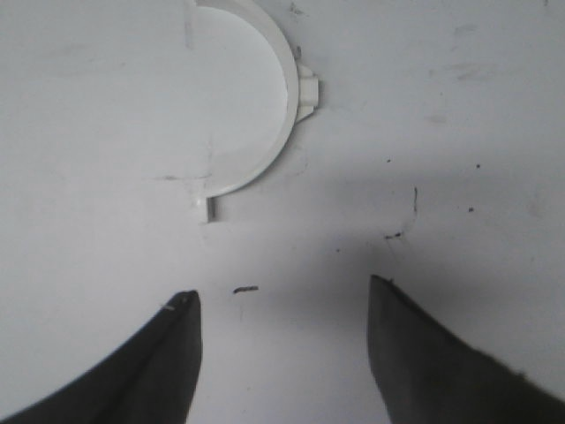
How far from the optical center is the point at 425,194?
27.4 cm

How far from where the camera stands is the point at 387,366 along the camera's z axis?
10.1cm

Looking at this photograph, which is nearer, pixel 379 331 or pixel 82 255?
pixel 379 331

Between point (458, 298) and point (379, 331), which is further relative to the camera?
point (458, 298)

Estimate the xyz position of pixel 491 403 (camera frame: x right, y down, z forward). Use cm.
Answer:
(3.1, 3.0, 6.4)

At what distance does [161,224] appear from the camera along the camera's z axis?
26.9 cm

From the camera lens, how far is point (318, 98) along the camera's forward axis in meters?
0.272

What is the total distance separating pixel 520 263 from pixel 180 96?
0.237m

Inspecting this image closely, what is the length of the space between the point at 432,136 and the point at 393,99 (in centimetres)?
3.4

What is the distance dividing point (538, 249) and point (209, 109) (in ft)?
0.735

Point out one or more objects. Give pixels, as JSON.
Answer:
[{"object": "half-ring", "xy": [289, 88]}]

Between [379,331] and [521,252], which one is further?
[521,252]

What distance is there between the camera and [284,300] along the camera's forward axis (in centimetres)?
27.2

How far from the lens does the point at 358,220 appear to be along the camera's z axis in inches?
10.74

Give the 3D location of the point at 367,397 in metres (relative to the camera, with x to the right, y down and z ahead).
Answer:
(0.055, 0.122, 0.275)

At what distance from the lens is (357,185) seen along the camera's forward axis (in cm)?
27.2

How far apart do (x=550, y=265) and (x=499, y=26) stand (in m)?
0.154

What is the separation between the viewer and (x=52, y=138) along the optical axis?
266mm
